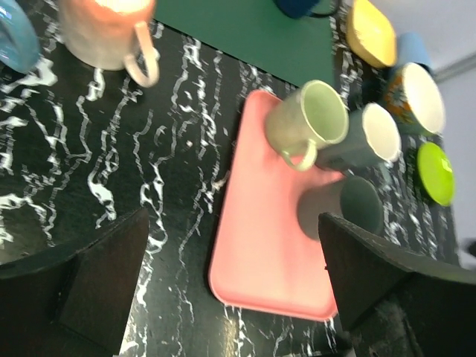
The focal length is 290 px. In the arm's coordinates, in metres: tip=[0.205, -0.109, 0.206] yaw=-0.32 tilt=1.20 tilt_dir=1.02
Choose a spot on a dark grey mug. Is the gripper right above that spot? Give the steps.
Dark grey mug: pixel (351, 197)
Going straight down, the gripper lands at: (140, 240)
Offset right in the image: about 0.278 m
Offset up in the image: about 0.071 m
Image right, in the arm's axes = (cos(yaw), sin(yaw)) = (cos(-0.32), sin(-0.32)) = (0.949, -0.315)
Image up, in the arm's axes = (-sin(yaw), cos(yaw)) = (0.315, 0.949)
Move = offset right * image right + offset up * image up = 0.278 * (0.949, -0.315) + 0.071 * (0.315, 0.949) = (0.286, -0.020) m
New position = tip + move = (0.205, -0.109) + (0.286, -0.020) = (0.491, -0.129) m
Length of the move = sqrt(0.286^2 + (-0.020)^2) = 0.287 m
Lined up (within 0.02 m)? 0.287 >= 0.02, so no
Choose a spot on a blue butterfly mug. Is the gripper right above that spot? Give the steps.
Blue butterfly mug: pixel (18, 40)
Going straight down, the gripper lands at: (140, 240)
Offset right in the image: about -0.128 m
Offset up in the image: about 0.144 m
Image right, in the arm's axes = (cos(yaw), sin(yaw)) = (cos(-0.32), sin(-0.32)) = (0.949, -0.315)
Image up, in the arm's axes = (-sin(yaw), cos(yaw)) = (0.315, 0.949)
Move = offset right * image right + offset up * image up = -0.128 * (0.949, -0.315) + 0.144 * (0.315, 0.949) = (-0.076, 0.177) m
New position = tip + move = (0.205, -0.109) + (-0.076, 0.177) = (0.129, 0.068) m
Length of the move = sqrt((-0.076)^2 + 0.177^2) = 0.193 m
Lined up (within 0.02 m)? 0.193 >= 0.02, so no
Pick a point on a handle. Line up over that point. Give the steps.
Handle: pixel (146, 81)
Going straight down, the gripper lands at: (140, 240)
Offset right in the image: about -0.017 m (measured parallel to the ground, though from here the point appears right of the landing spot)
Offset up in the image: about 0.182 m
Image right, in the arm's axes = (cos(yaw), sin(yaw)) = (cos(-0.32), sin(-0.32)) = (0.949, -0.315)
Image up, in the arm's axes = (-sin(yaw), cos(yaw)) = (0.315, 0.949)
Move = offset right * image right + offset up * image up = -0.017 * (0.949, -0.315) + 0.182 * (0.315, 0.949) = (0.041, 0.178) m
New position = tip + move = (0.205, -0.109) + (0.041, 0.178) = (0.246, 0.069) m
Length of the move = sqrt(0.041^2 + 0.178^2) = 0.183 m
Lined up before moving (within 0.02 m)? 0.183 >= 0.02, so no
